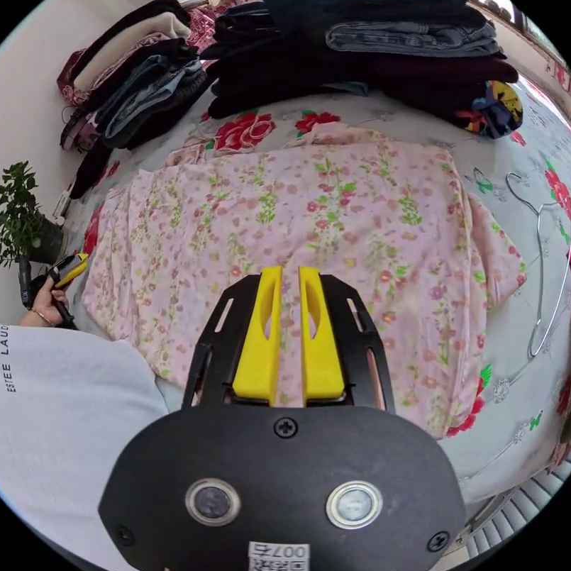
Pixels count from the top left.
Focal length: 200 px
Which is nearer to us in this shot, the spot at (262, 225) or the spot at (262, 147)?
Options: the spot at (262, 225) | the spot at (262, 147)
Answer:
the spot at (262, 225)
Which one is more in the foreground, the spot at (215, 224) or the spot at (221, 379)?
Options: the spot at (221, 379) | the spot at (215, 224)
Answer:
the spot at (221, 379)
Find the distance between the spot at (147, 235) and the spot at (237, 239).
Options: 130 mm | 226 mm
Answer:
226 mm
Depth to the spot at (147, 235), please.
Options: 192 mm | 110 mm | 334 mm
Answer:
334 mm
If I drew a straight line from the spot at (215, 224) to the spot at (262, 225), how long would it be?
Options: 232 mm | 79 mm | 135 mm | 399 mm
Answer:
79 mm
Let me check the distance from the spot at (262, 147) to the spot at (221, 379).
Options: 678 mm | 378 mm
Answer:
378 mm
